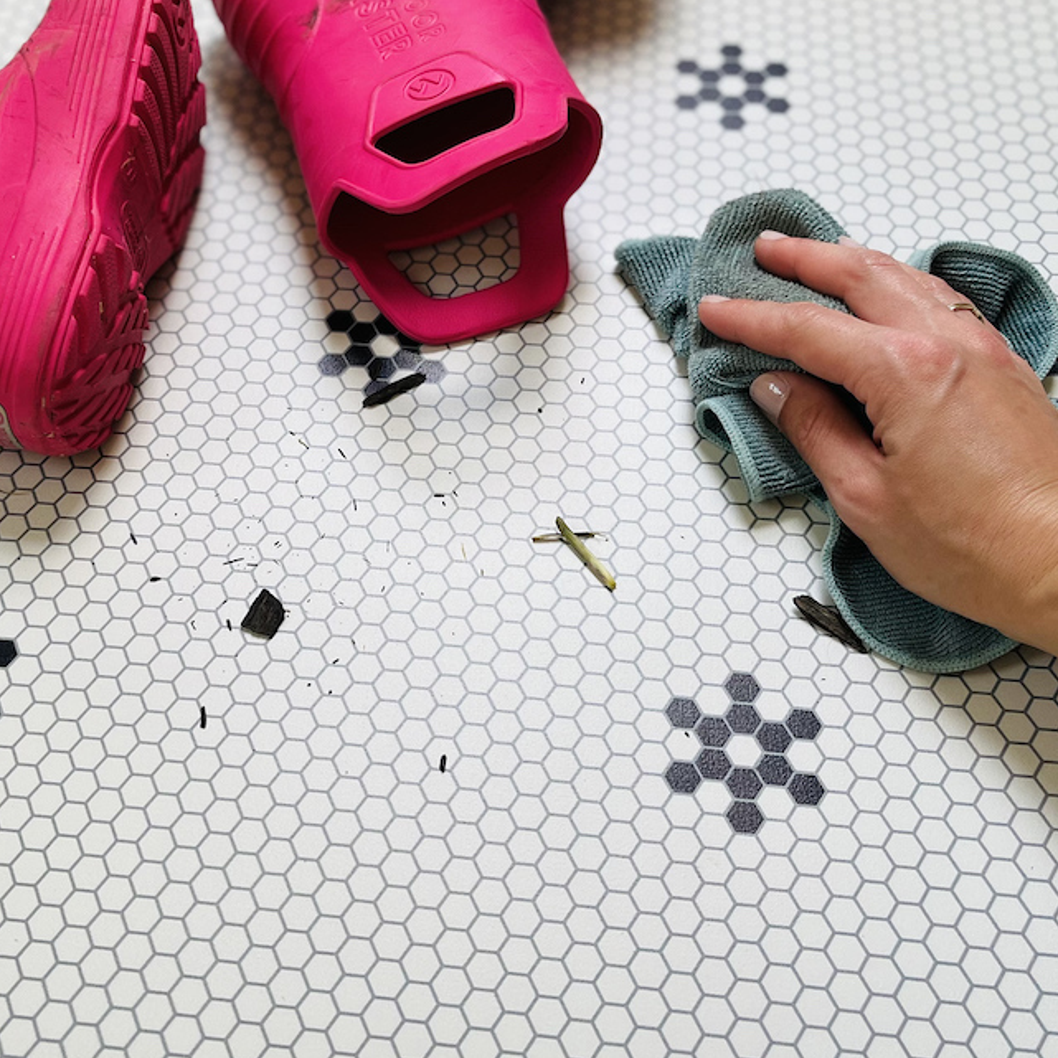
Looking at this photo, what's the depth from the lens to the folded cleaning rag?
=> The folded cleaning rag sits about 61.3 cm away.
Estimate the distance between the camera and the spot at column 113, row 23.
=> 64.2 cm or so.
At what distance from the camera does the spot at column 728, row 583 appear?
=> That's 61.4 cm.
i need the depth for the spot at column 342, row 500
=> That's 63.5 cm.
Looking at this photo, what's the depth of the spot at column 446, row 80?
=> I'd say 63.1 cm.
